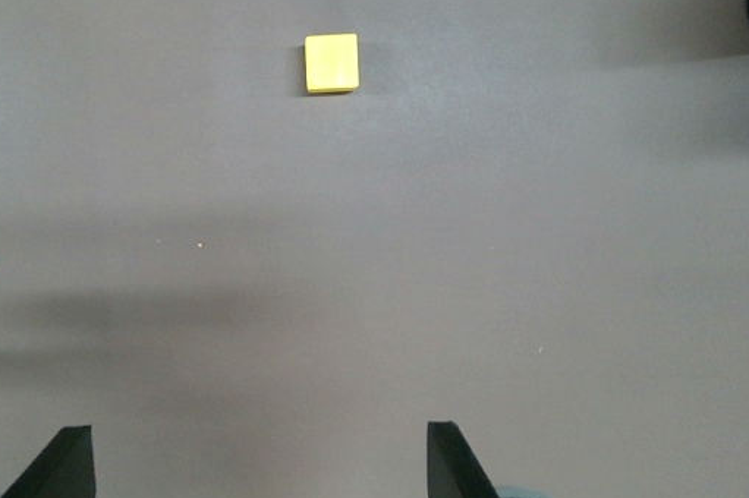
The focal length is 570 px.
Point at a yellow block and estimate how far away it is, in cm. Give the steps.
Location: (331, 56)
Edges: (331, 35), (331, 91)
Span in pixels = 91 - 35 = 56 px
Real span ≈ 5.2 cm
Distance from the camera = focal length × real span / span in pixels = 570 × 5.2 / 56 = 52.9 cm
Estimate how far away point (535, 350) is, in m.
0.628
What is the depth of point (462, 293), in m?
0.620
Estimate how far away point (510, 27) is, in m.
0.578
